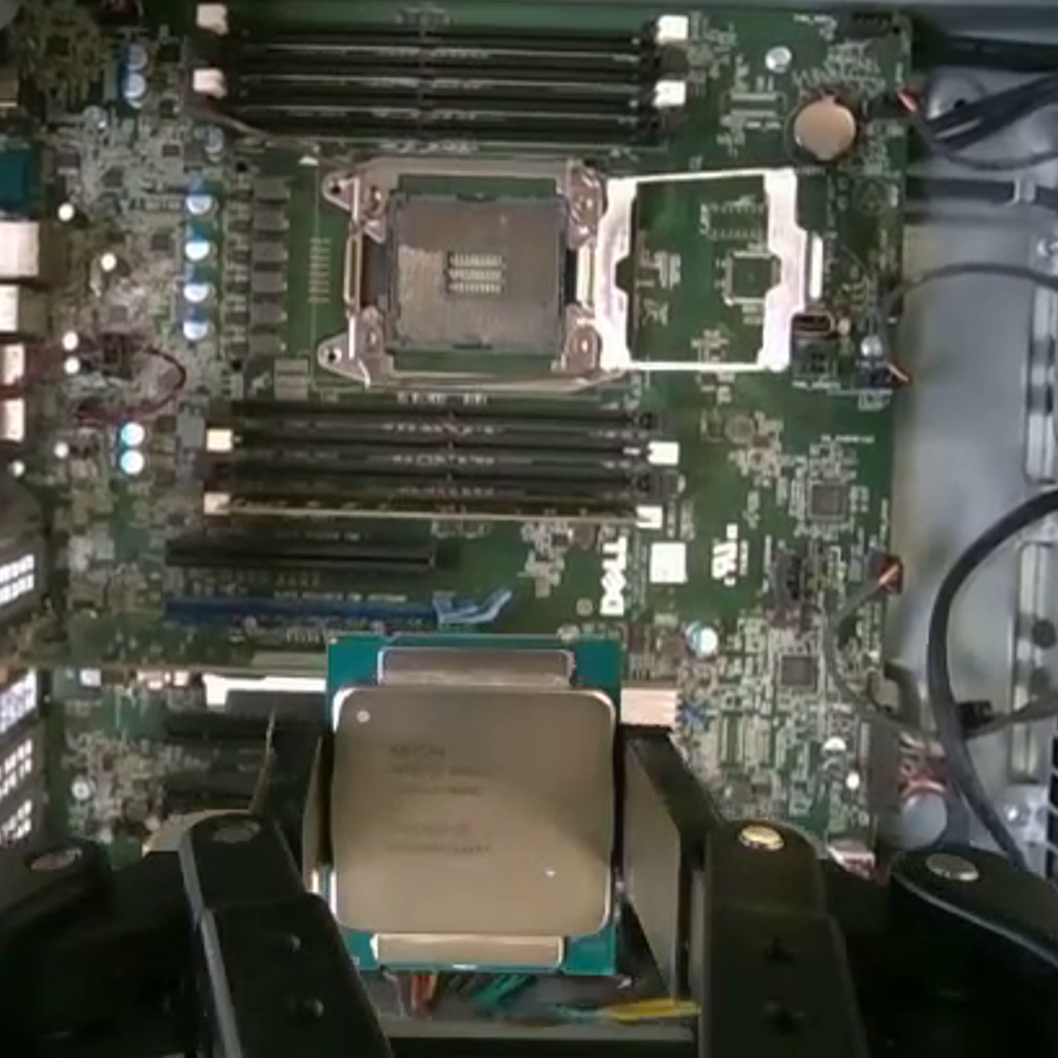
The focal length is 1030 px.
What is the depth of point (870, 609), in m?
0.348
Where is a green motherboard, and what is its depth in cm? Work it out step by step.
Pixel: (469, 309)
Opposite edges: (45, 418), (891, 426)
Size in pixels = sqrt((891 - 45)^2 + (426 - 418)^2) = 846 px
Real size: about 28.5 cm
Depth = focal length * real size / size in pixels = 1030 * 28.5 / 846 = 34.7 cm
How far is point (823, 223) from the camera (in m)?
0.341
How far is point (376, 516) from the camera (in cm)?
34.5
